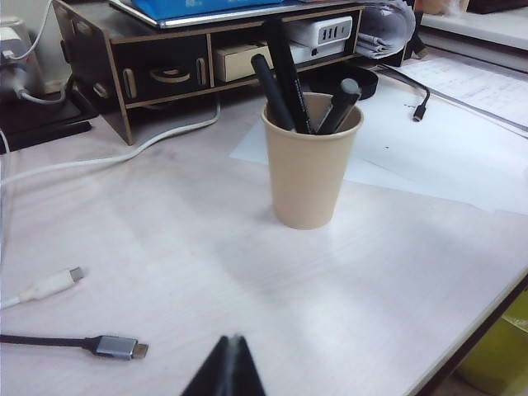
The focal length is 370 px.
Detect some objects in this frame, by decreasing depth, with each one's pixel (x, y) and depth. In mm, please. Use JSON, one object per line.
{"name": "black tape roll", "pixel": [327, 79], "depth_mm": 547}
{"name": "white paper sheet", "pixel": [506, 97], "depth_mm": 544}
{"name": "white power strip", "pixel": [311, 35], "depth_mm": 501}
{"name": "black USB cable", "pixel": [419, 112], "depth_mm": 482}
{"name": "small cardboard box", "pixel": [232, 63], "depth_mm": 446}
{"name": "white paper sheet", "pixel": [454, 153], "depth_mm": 414}
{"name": "black desk organizer", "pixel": [123, 64], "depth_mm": 365}
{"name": "black pen", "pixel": [277, 106], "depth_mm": 271}
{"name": "beige paper cup", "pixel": [307, 172], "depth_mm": 270}
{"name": "black pen", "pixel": [288, 81], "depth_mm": 267}
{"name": "white USB-C cable", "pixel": [63, 280], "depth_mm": 255}
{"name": "black pen", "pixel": [341, 102], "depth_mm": 244}
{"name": "black USB cable", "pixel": [118, 347], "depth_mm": 216}

